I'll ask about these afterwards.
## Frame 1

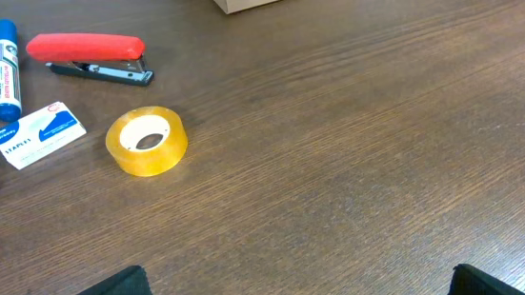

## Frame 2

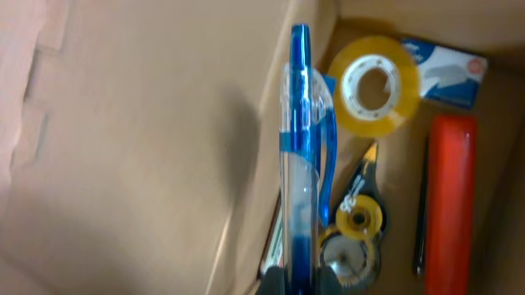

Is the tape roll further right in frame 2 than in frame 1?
yes
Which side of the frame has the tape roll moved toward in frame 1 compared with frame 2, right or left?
left
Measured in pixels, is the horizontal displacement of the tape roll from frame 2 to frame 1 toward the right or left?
left
